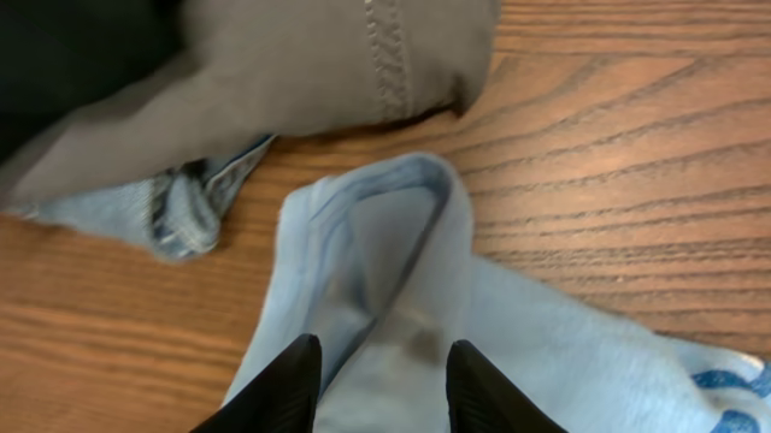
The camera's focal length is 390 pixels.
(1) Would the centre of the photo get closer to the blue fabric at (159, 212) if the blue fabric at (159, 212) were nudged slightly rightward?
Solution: Yes.
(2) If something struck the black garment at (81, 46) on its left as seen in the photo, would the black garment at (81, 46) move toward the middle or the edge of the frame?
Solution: The middle.
